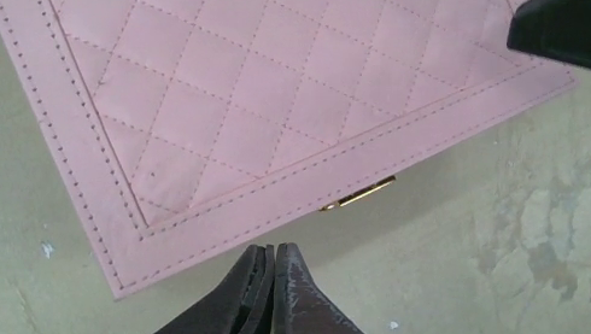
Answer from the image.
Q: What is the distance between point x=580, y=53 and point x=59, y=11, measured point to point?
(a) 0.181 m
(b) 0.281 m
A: (a)
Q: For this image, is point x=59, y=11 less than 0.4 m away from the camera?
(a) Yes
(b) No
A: (a)
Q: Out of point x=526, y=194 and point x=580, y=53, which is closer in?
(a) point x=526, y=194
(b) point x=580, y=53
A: (b)
